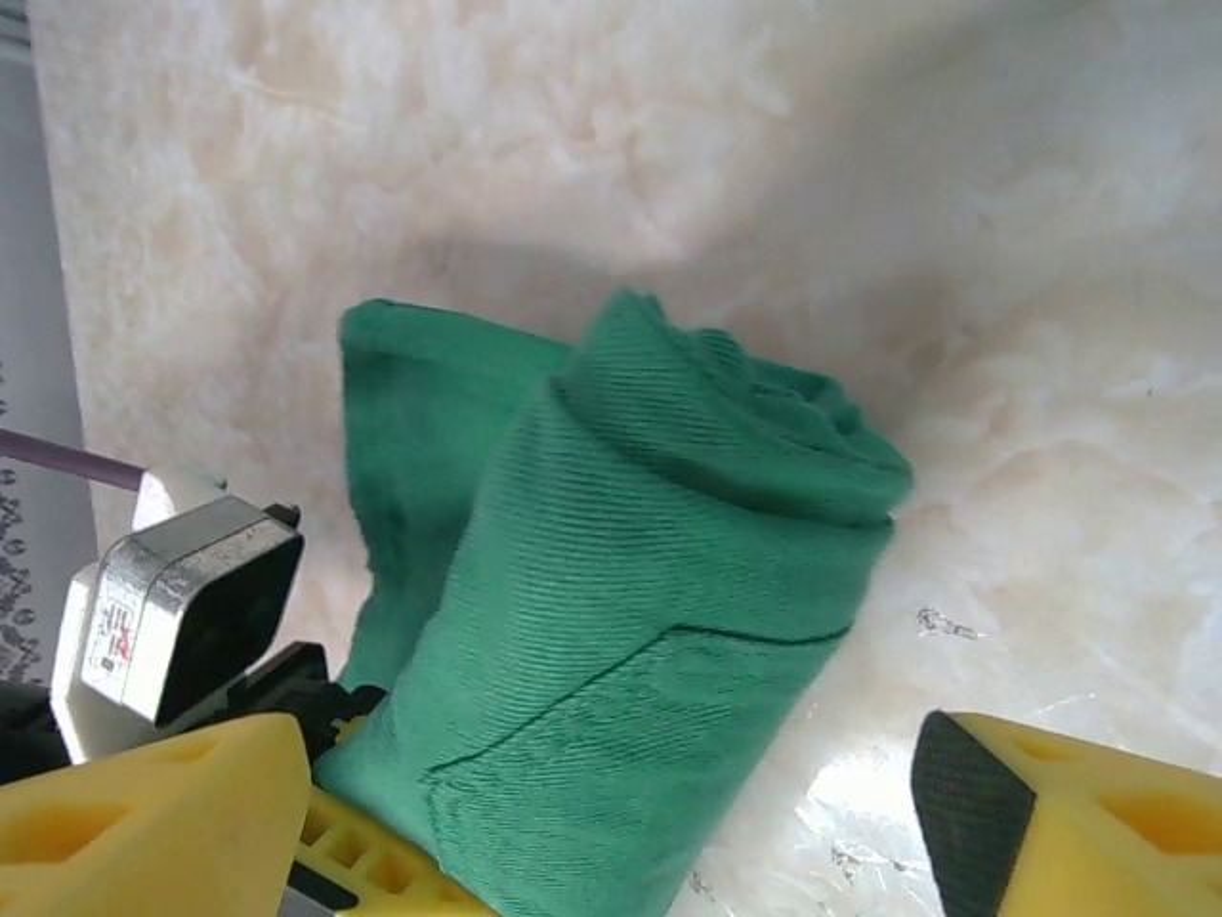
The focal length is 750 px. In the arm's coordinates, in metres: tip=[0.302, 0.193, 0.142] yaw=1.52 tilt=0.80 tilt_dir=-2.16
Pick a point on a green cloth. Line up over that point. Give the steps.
Green cloth: pixel (625, 530)
Where the gripper would land: (828, 639)
Offset right in the picture ≈ -0.022 m
Offset up in the picture ≈ 0.023 m
Picture right, in the arm's axes = (cos(yaw), sin(yaw)) = (cos(1.52), sin(1.52)) = (0.051, 0.999)
Picture up, in the arm's axes = (-sin(yaw), cos(yaw)) = (-0.999, 0.051)
Move = offset right × picture right + offset up × picture up = -0.022 × (0.051, 0.999) + 0.023 × (-0.999, 0.051) = (-0.024, -0.021) m
New position = tip + move = (0.302, 0.193) + (-0.024, -0.021) = (0.278, 0.172) m
Distance to move = √((-0.024)² + (-0.021)²) = 0.032 m
Lined up before the move (within 0.02 m)? 0.032 ≥ 0.02, so no
